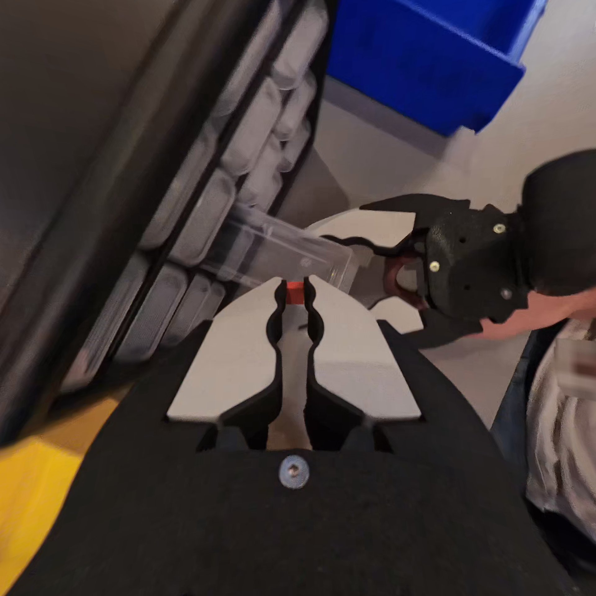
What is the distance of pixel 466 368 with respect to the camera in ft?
0.973

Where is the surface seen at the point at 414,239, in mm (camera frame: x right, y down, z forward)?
(88, -44, 189)

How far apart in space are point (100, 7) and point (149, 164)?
46mm

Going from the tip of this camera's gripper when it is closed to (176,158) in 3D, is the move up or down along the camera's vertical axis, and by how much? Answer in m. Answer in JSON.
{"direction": "up", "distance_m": 0.038}

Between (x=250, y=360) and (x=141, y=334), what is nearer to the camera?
(x=250, y=360)

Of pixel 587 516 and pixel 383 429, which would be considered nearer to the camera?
pixel 383 429

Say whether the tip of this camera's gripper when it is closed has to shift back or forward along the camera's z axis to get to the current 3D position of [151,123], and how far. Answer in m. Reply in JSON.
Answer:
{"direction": "back", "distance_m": 0.069}

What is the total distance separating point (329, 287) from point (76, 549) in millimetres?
100

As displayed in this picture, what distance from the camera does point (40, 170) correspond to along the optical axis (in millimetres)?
71

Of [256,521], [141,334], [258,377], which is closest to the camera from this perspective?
[256,521]

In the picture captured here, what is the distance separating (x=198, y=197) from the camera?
13.3cm

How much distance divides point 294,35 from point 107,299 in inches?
6.83

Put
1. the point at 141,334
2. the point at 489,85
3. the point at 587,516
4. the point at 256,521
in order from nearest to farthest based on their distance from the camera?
1. the point at 256,521
2. the point at 141,334
3. the point at 489,85
4. the point at 587,516

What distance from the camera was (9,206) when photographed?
0.070 metres

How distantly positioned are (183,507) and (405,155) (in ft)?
1.197

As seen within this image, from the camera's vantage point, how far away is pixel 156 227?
0.315ft

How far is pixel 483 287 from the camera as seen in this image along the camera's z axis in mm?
156

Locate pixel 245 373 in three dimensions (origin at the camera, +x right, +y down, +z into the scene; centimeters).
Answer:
(-1.6, 2.2, 7.4)

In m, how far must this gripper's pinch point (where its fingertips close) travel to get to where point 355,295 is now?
0.165

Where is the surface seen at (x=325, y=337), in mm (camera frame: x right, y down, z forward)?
(9, 14, 87)

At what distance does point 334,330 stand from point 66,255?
0.278ft

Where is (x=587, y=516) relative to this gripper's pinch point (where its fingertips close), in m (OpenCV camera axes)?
(0.405, 0.315, 0.206)

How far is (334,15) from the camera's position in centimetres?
16.1

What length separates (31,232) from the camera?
7.1 cm

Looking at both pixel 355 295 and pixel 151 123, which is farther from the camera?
pixel 355 295

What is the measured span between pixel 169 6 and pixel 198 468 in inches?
4.93

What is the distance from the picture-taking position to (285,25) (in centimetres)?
13.4
